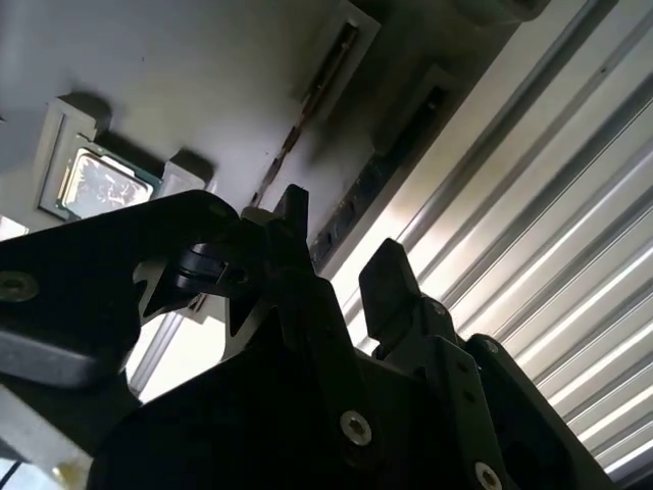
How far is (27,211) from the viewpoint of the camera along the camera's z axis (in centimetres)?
18.5

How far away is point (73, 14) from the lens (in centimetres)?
14.7

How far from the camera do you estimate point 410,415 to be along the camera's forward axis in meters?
0.077

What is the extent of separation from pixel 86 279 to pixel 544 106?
0.174m

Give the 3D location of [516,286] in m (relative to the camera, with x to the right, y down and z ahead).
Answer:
(0.098, 0.021, 0.206)

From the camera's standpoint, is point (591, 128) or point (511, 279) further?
point (511, 279)

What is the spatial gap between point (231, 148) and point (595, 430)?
277 millimetres

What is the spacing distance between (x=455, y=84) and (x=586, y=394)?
0.211 m

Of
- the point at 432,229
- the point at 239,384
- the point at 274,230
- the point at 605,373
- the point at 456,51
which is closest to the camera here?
the point at 239,384

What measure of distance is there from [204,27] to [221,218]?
0.284 feet

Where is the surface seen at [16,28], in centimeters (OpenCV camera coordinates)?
(-11.5, -8.1, 15.0)

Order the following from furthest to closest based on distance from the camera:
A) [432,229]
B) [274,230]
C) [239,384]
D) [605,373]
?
[605,373], [432,229], [274,230], [239,384]

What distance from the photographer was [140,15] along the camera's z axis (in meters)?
0.146

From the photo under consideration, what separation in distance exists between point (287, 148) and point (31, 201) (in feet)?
0.376

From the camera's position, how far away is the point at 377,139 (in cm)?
15.8

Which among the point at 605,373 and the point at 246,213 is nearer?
the point at 246,213

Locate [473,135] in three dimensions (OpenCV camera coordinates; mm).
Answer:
(63, -46, 171)

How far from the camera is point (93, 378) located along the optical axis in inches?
2.51

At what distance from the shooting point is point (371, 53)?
0.150 metres

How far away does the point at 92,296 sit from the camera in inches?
2.73

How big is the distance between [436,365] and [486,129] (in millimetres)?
120

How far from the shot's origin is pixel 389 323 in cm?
12.3
